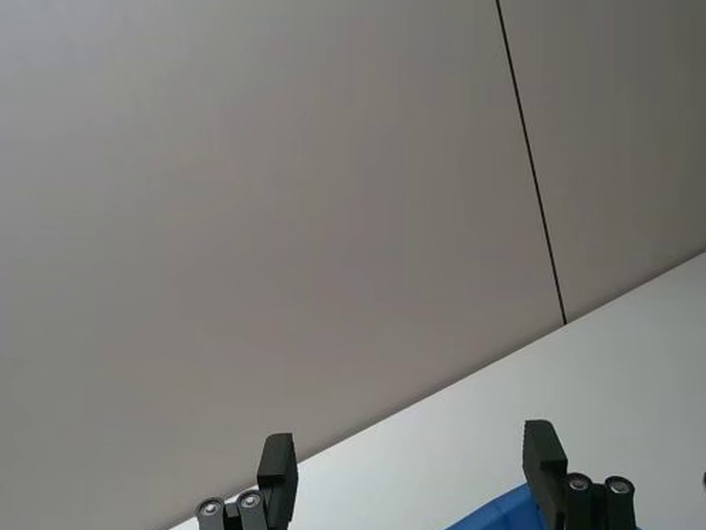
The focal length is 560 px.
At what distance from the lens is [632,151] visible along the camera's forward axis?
668 mm

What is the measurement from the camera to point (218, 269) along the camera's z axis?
52.3cm

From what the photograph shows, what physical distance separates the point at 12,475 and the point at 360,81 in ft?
1.537

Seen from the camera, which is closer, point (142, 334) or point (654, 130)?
point (142, 334)

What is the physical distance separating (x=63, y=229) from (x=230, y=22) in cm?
22.6

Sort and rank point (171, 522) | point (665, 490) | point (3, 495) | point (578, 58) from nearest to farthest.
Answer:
point (665, 490), point (3, 495), point (171, 522), point (578, 58)

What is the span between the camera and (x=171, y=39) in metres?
0.474

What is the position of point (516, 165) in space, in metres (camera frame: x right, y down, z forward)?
(0.183, -0.111, 0.615)

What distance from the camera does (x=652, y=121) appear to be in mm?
669

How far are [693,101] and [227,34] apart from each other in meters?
0.577

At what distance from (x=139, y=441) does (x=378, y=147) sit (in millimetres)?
359

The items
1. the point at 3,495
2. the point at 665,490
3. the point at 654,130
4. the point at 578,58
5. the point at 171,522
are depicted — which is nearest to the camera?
the point at 665,490

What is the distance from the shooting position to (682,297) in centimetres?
65.5

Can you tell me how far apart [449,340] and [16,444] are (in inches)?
16.75

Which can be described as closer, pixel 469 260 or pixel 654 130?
pixel 469 260

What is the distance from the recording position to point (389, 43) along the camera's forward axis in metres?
0.539

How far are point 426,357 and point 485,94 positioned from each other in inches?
11.49

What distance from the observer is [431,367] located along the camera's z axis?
626 millimetres

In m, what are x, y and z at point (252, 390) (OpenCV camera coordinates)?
(-0.098, 0.123, 0.557)

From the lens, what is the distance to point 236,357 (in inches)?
21.46

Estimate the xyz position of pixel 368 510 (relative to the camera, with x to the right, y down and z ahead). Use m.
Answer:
(0.014, 0.214, 0.488)

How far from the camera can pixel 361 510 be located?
0.491 m

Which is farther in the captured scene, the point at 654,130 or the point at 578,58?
the point at 654,130
